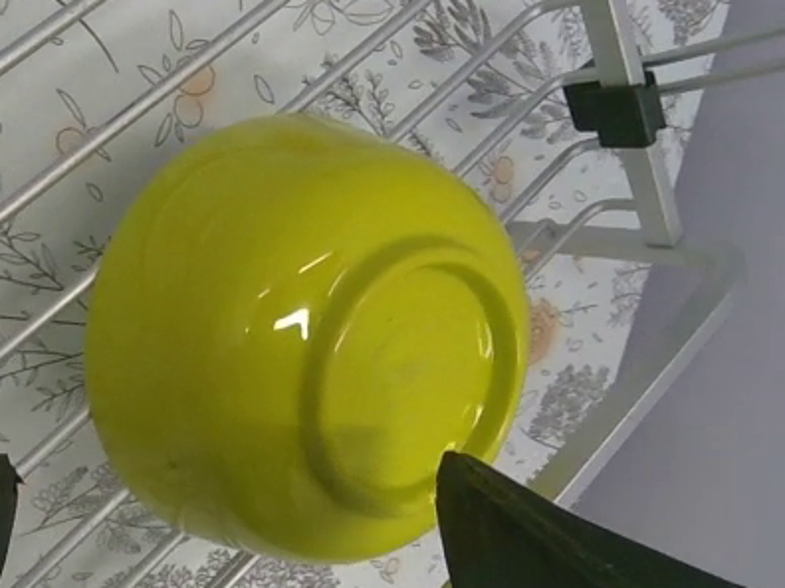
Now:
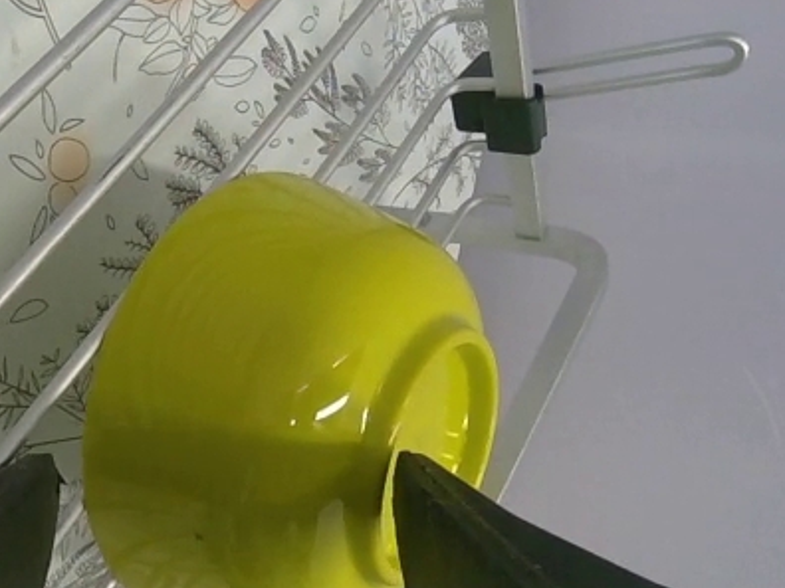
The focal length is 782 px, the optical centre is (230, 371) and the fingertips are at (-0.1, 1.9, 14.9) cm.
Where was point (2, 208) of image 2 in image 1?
[131, 110]
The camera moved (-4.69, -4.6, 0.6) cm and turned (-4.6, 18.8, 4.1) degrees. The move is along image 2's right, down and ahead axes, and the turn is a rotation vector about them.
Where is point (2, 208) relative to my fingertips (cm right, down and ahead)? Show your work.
Same point in image 1: (131, 110)
Lens distortion: small
With the camera's turn undone = (131, 110) rotated by (4.6, -18.8, -4.1) degrees = (-185, 23)
Shift in x = -185 - 2 = -187 px
Pixels from centre = -185 - 230 = -415 px
Depth = (focal length · move right - pixels from centre · move ahead) / shift = (782 · (-4.69) - (-415) · 0.6) / (-187) = (-3667.58 - (-249)) / (-187) = -3418.58 / (-187) = 18.3 cm
Right of the camera = (x - centre x) · depth / focal length = (2 - 230) · 18.3 / 782 = -5.3 cm
Down from the camera = (y - centre y) · depth / focal length = (208 - 371) · 18.3 / 782 = -3.8 cm
Offset = (right, down, depth) - fingertips = (-5.3, -3.8, 18.3) - (-0.1, 1.9, 14.9) = (-5.2, -5.7, 3.4) cm
If I closed now, would that point be between the fingertips? no
